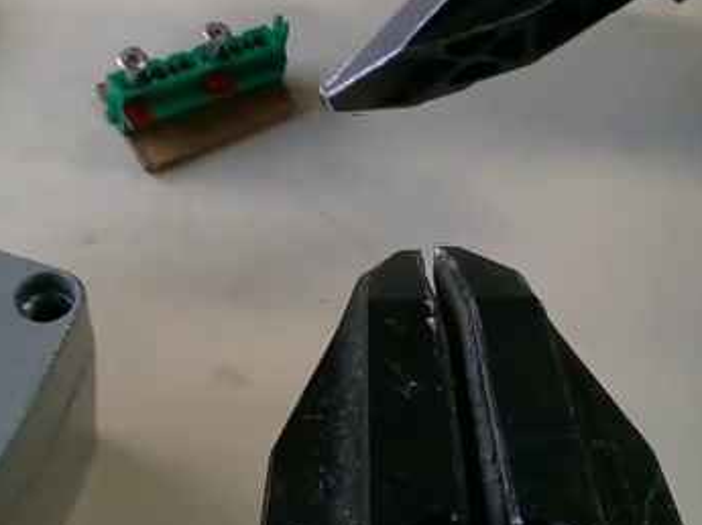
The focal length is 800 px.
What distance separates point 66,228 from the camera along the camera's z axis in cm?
17.5

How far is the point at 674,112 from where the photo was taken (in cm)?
24.5

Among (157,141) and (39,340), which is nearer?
(39,340)

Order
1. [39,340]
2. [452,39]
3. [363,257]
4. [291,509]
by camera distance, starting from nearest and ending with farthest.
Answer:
[291,509] → [39,340] → [452,39] → [363,257]

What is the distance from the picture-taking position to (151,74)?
18.6 cm

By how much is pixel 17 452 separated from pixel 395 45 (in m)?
0.096

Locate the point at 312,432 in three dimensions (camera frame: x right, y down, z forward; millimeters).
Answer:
(-3, 15, 70)

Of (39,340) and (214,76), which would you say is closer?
(39,340)

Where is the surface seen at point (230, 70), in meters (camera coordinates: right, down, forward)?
(-0.029, -0.047, 0.194)

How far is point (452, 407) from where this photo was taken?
0.227ft

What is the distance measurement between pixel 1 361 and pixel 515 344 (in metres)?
0.065

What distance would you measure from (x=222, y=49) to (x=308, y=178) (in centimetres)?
3.7

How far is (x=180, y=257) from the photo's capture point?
0.584 feet

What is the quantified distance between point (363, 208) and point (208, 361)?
0.184ft

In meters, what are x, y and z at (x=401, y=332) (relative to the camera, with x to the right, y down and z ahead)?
(0.005, 0.006, 0.076)

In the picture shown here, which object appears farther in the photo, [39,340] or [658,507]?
[39,340]

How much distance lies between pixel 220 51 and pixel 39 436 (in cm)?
11.0

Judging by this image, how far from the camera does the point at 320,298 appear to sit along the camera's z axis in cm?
18.1

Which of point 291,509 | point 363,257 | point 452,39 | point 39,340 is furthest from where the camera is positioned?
point 363,257

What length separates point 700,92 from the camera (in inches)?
10.02

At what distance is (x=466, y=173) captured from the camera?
0.690 feet

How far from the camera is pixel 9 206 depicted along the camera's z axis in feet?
0.574

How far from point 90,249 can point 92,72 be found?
5.4 centimetres
